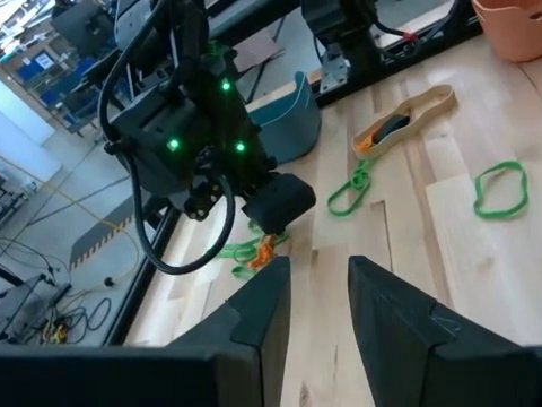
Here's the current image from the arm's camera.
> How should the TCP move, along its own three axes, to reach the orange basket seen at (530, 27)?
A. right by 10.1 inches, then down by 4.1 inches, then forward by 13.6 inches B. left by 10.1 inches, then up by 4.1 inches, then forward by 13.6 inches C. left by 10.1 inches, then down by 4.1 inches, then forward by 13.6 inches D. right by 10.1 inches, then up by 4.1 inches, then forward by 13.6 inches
D
